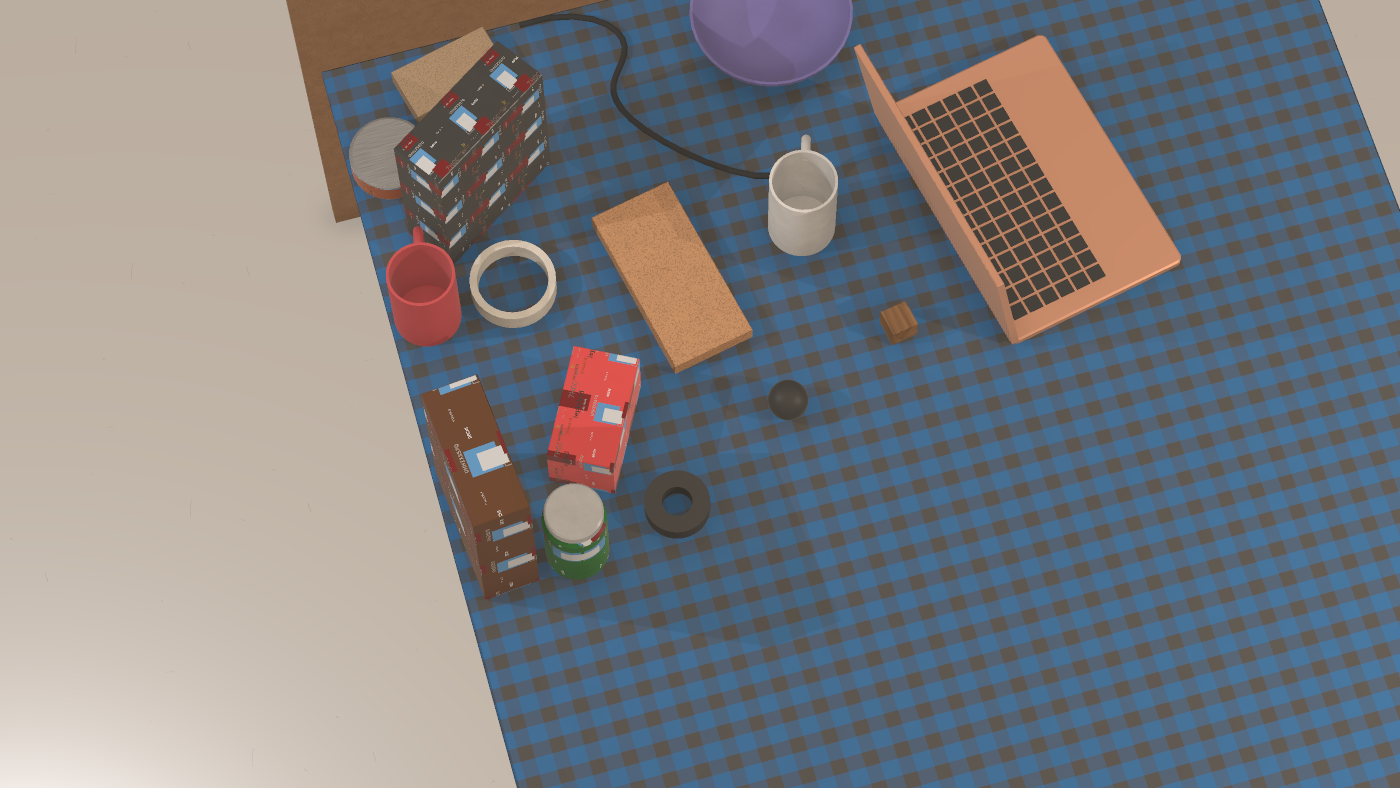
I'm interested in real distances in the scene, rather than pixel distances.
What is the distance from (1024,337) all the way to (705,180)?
15.21 inches

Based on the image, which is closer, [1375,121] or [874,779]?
[874,779]

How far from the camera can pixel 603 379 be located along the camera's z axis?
4.007m

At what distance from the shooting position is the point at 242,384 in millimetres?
5064

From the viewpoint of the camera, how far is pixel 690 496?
158.60 inches

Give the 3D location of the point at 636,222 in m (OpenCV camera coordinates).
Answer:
(-0.068, -0.183, 4.134)

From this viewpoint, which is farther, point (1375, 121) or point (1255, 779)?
point (1375, 121)

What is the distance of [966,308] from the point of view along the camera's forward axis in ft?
13.513

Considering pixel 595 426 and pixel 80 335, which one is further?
pixel 80 335

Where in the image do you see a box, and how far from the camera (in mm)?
(671,277), 4110 mm

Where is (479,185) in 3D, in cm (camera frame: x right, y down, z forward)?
(-23.0, -21.8, 404.7)

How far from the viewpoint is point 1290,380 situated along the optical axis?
4.086 meters

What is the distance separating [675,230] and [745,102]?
18.0 cm

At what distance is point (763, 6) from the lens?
4250 mm

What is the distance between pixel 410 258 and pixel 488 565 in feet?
1.176

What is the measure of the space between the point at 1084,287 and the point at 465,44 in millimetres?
721

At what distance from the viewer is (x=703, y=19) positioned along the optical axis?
4.221 meters

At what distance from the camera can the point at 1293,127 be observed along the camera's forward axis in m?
4.196
